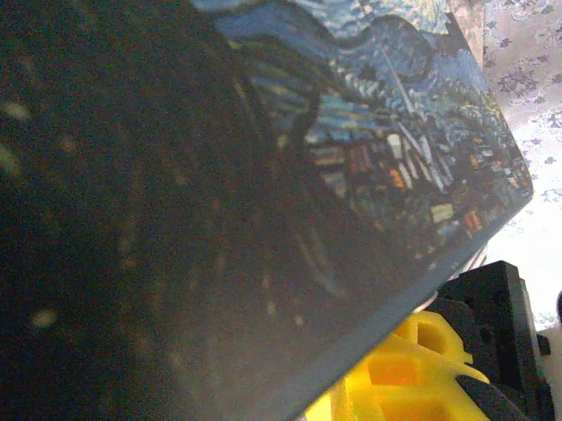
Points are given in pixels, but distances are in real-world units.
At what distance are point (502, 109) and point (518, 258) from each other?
0.257m

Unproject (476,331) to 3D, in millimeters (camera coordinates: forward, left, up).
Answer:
(127, -71, -45)

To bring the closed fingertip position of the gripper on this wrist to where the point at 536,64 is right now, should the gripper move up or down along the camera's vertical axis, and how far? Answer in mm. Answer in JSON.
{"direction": "up", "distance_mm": 241}

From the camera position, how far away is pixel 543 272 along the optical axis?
1.874 ft

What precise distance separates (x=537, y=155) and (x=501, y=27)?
19.5 centimetres

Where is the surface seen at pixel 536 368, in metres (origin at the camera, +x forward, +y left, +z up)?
(0.127, -0.094, -0.059)

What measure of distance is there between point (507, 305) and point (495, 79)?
19.87 inches

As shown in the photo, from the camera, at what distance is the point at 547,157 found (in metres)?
0.510

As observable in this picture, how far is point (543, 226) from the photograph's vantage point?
0.546 m

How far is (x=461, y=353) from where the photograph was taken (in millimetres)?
121

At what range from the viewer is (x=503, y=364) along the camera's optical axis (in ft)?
0.414

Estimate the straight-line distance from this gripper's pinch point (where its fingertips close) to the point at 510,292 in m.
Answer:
0.100

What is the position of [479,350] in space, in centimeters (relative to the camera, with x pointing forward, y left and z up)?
(12.5, -7.1, -5.1)

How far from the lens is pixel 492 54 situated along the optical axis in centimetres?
50.8

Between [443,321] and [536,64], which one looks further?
[536,64]

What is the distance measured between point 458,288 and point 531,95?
0.482 meters

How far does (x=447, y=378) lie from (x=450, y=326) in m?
0.073

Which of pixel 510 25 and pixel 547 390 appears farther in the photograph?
pixel 510 25

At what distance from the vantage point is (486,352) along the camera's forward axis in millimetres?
126

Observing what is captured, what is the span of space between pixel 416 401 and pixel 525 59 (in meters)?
0.589

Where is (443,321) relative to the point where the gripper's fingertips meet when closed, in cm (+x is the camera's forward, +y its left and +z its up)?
(3.3, -5.7, -0.6)

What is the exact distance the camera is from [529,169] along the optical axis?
0.530 meters

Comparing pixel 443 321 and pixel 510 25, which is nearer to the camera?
pixel 443 321

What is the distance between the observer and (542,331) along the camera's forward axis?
14.0 cm
